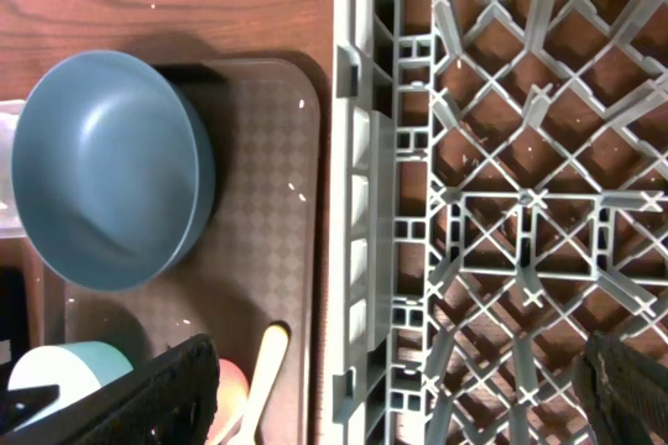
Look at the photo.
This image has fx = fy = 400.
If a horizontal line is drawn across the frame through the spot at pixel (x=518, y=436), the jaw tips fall above it.
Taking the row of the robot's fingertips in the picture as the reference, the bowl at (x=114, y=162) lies above it.
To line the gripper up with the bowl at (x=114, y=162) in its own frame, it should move 0.269 m to the left and 0.037 m down.
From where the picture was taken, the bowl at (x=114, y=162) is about 0.383 m away.
